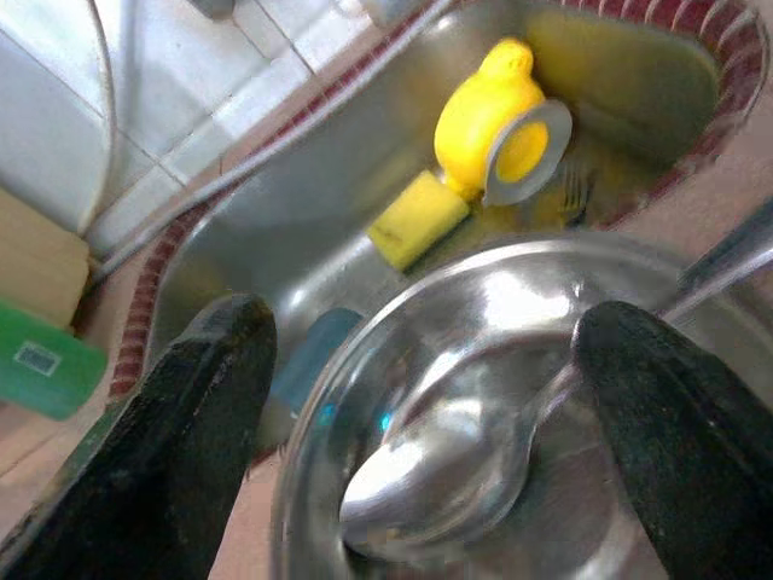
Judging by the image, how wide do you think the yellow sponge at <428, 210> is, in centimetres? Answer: 8.6 centimetres wide.
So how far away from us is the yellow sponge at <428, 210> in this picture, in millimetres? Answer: Its depth is about 453 millimetres.
